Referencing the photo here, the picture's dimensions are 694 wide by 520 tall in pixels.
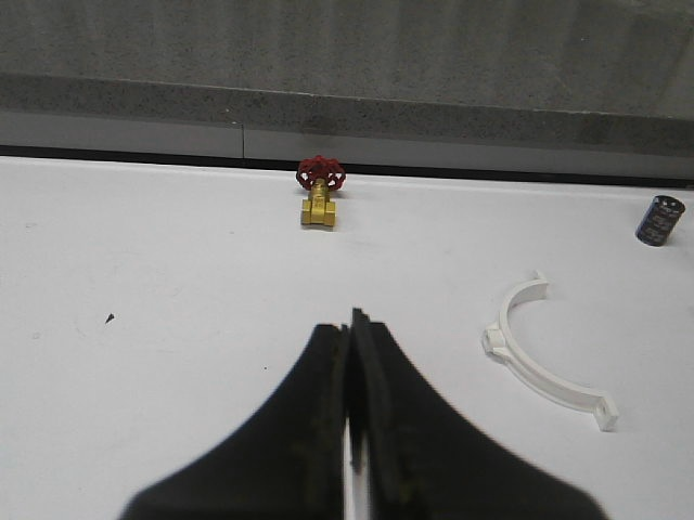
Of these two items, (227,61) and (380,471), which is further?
(227,61)

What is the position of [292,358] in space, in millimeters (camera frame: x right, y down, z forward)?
(-43, 94, 410)

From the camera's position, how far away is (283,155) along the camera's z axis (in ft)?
1.997

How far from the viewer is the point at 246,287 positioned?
0.463 m

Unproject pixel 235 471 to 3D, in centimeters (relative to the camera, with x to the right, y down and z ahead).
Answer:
(-1.3, 2.8, 6.3)

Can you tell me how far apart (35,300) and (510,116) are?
488 millimetres

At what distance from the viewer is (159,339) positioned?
0.411 meters

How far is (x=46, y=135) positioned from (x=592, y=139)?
0.602 m

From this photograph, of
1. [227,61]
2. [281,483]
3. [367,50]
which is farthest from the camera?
[367,50]

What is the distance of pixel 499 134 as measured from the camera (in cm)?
59.8

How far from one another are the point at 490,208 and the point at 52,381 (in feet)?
1.465

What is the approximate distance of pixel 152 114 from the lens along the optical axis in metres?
0.560

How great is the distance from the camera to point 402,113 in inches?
22.56

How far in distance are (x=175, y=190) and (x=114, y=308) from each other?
0.560 ft

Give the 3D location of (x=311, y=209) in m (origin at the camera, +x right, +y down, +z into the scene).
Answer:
(-0.036, -0.026, 0.528)

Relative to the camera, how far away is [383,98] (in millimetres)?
566

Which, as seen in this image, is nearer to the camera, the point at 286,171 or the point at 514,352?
the point at 514,352

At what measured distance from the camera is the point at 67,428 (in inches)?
13.74

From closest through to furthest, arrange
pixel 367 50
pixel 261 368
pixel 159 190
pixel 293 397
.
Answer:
1. pixel 293 397
2. pixel 261 368
3. pixel 159 190
4. pixel 367 50

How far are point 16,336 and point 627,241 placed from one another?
0.574 metres

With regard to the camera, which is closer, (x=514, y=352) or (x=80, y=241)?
(x=514, y=352)

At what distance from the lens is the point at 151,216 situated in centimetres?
52.7

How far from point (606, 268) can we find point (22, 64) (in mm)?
621
